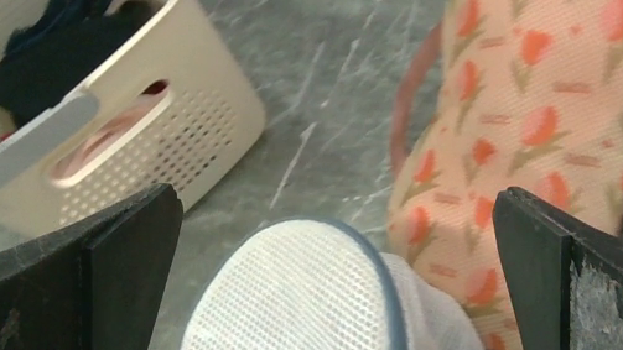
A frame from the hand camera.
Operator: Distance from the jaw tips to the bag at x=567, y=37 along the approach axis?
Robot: 7.2 in
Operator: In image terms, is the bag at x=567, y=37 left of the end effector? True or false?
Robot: false
